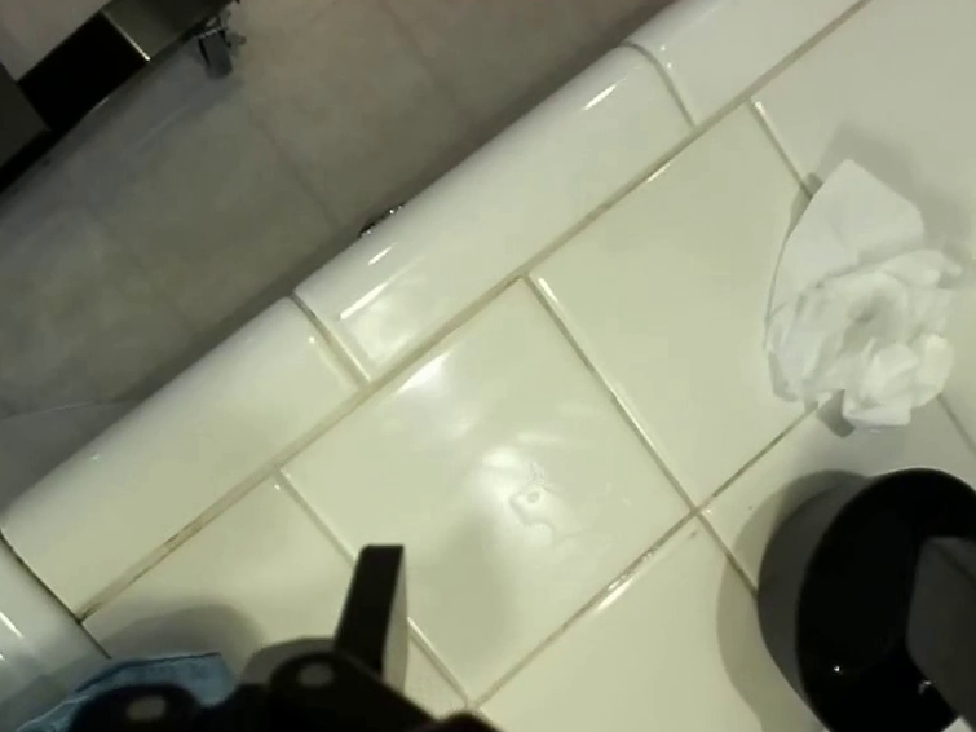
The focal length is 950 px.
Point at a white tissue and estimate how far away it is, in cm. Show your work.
Position in the image: (864, 298)
Opposite edges: (829, 399), (910, 203)
Size in pixels = √((910 - 829)² + (399 - 203)²) = 212 px
Real size ≈ 8.2 cm
Depth = focal length · real size / size in pixels = 950 · 8.2 / 212 = 36.7 cm
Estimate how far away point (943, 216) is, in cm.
37.9
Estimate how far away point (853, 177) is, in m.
0.361
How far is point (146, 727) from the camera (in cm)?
10.3
